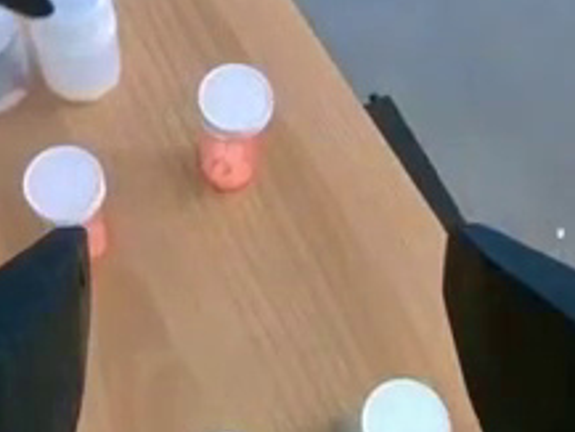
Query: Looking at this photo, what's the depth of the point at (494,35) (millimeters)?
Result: 1574
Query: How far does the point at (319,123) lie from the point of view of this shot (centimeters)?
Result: 36.7
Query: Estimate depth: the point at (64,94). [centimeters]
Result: 35.2
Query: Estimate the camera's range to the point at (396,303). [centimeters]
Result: 34.5
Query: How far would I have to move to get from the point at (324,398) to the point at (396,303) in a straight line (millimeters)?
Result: 47
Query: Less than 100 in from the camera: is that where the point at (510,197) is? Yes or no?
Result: yes
